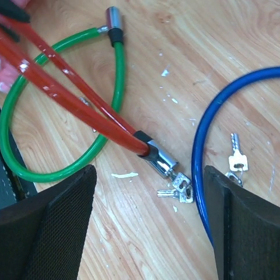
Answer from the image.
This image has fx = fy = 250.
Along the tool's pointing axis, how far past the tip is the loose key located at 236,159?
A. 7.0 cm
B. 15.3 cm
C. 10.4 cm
A
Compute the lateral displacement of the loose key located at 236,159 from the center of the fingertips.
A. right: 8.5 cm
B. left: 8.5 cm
A
